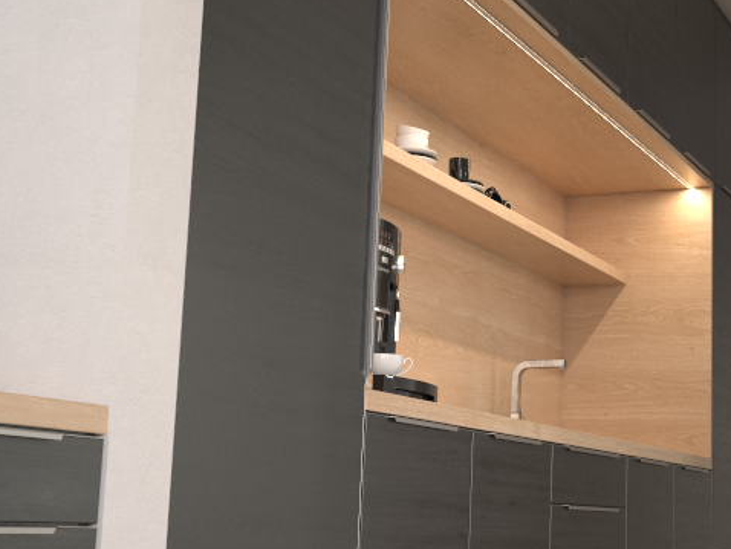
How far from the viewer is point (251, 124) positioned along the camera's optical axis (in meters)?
2.36

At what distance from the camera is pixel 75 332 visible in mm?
2059

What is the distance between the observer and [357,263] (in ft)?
8.71

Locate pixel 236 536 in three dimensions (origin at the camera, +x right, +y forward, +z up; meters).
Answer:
(-0.21, 2.26, -0.43)

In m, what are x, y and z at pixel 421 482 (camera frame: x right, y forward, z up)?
(0.12, 2.86, -0.44)

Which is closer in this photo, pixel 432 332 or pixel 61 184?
pixel 61 184

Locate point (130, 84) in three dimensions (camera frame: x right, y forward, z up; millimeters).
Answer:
(-352, 2092, 286)

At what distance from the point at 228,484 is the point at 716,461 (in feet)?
10.3

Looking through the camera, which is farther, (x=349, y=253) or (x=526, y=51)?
(x=526, y=51)

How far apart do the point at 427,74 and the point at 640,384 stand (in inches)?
67.9

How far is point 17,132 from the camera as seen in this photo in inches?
86.2

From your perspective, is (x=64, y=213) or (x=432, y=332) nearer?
(x=64, y=213)

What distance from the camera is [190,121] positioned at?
2.20 meters

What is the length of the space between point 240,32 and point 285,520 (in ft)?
2.78

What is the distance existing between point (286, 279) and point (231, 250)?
0.17 metres

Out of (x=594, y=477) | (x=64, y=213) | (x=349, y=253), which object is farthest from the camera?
(x=594, y=477)

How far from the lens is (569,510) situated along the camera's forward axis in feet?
11.8

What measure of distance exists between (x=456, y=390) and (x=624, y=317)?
3.46 ft

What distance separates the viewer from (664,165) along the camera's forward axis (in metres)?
4.80

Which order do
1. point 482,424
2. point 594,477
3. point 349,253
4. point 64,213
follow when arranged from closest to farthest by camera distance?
point 64,213
point 349,253
point 482,424
point 594,477

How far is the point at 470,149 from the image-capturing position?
457 centimetres

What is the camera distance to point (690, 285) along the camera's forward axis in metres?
5.04

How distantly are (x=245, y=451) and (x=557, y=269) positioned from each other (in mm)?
2818
